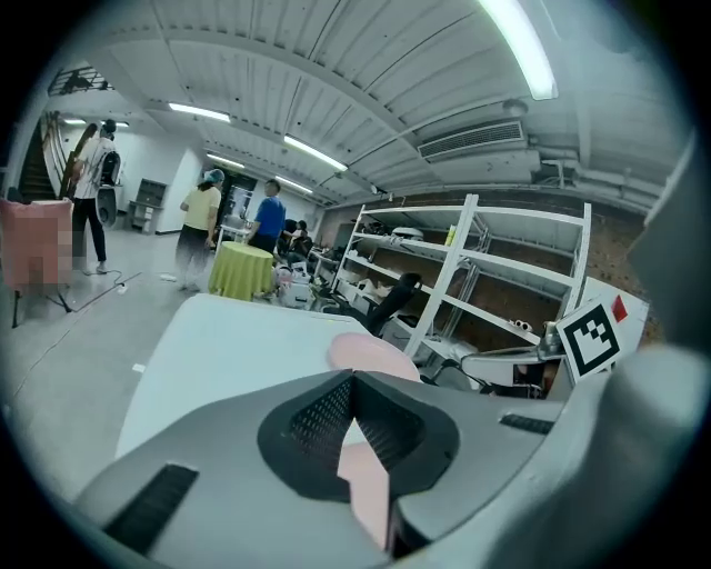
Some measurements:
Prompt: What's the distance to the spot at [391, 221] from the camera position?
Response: 2869 mm

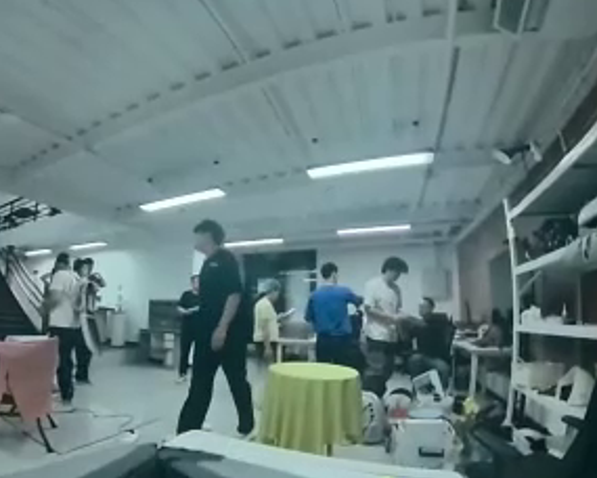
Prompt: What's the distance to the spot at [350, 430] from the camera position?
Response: 1868 mm

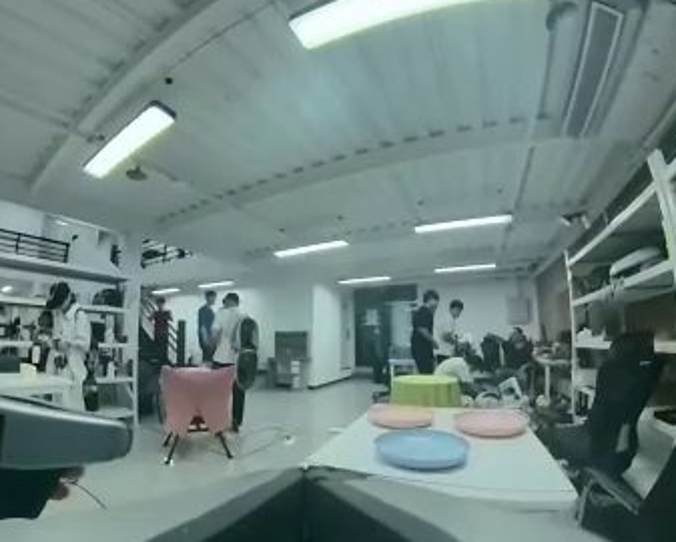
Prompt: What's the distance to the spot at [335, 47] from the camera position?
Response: 1867 mm

